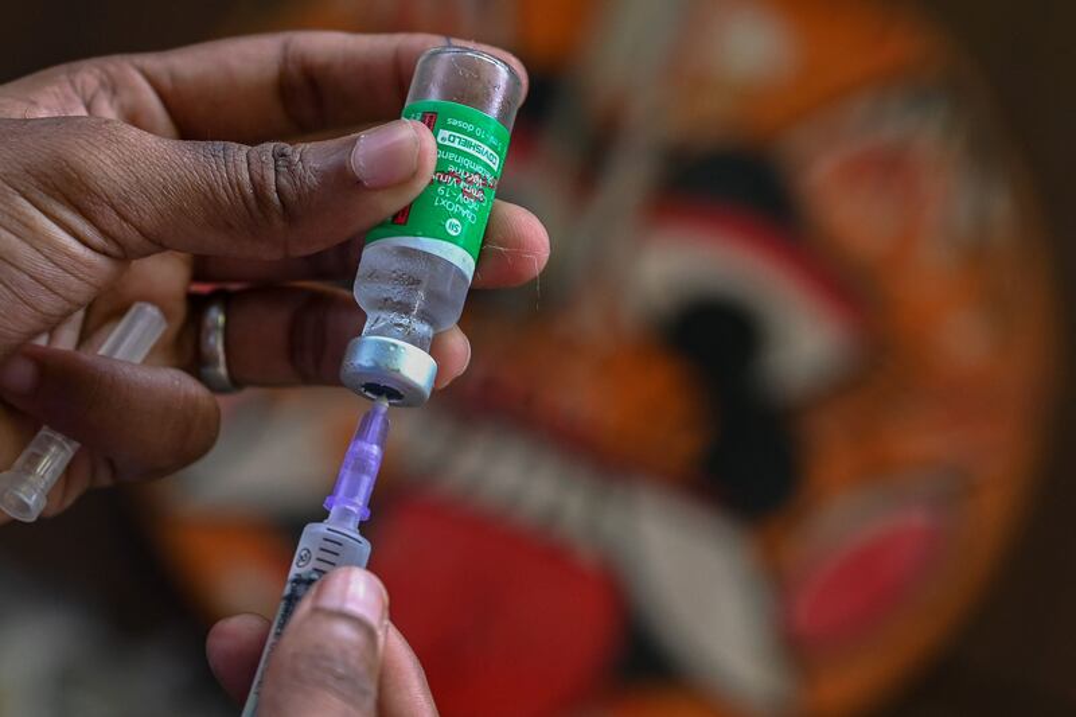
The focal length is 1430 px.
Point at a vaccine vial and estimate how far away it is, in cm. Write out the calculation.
Location: (432, 226)
Edges: (381, 398), (483, 54)
Size in the image = sqrt((483 - 381)^2 + (398 - 54)^2) = 359 px
Actual size: about 4.8 cm
Depth = focal length * actual size / size in the image = 1430 * 4.8 / 359 = 19.1 cm
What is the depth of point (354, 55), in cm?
23.3
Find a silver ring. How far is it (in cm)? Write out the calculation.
Location: (214, 346)
Edges: (213, 292), (215, 392)
Size in the image = sqrt((215 - 213)^2 + (392 - 292)^2) = 100 px
Actual size: about 1.7 cm
Depth = focal length * actual size / size in the image = 1430 * 1.7 / 100 = 24.3 cm
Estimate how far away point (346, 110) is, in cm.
24.0
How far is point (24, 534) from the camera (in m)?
0.334
